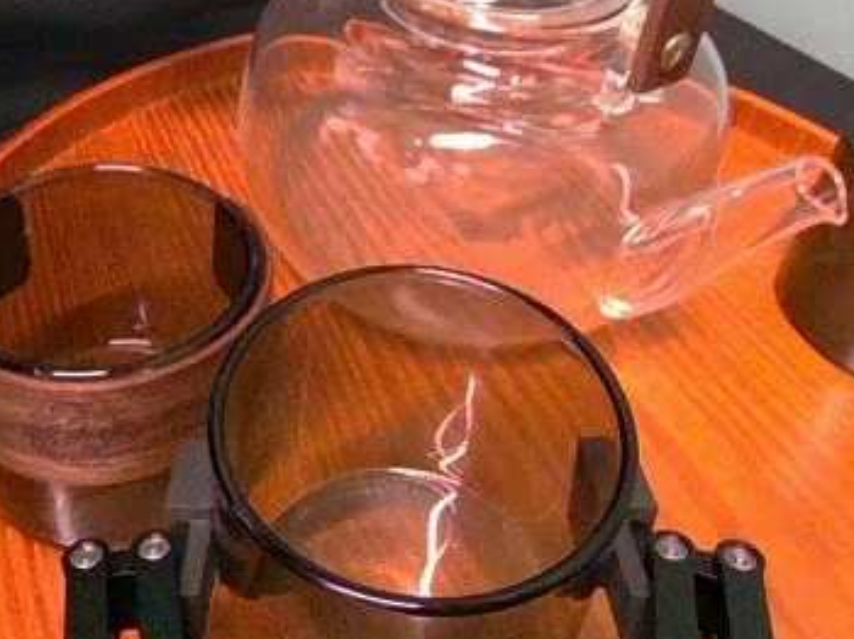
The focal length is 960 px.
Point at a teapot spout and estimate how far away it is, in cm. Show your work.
Position in the image: (684, 242)
Edge pixels: (606, 283), (839, 173)
Span in pixels = √((839 - 606)² + (283 - 173)²) = 258 px
Physical span ≈ 6.3 cm
Depth = focal length × physical span / span in pixels = 960 × 6.3 / 258 = 23.4 cm
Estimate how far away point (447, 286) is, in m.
0.186
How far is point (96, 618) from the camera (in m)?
0.144
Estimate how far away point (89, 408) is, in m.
0.174
